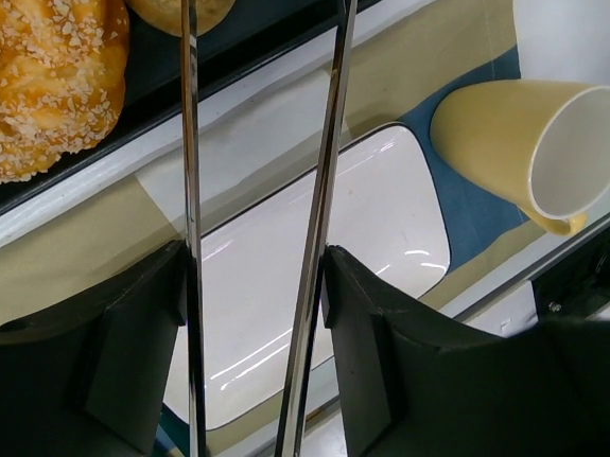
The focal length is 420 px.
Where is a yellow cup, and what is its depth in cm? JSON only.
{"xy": [528, 139], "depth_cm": 23.3}
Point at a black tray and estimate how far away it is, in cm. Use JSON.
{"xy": [285, 5], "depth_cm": 25.6}
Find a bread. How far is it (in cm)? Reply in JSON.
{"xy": [31, 21], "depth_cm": 15.6}
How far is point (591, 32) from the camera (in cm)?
34.3
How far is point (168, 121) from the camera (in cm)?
25.8
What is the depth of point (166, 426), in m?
0.338
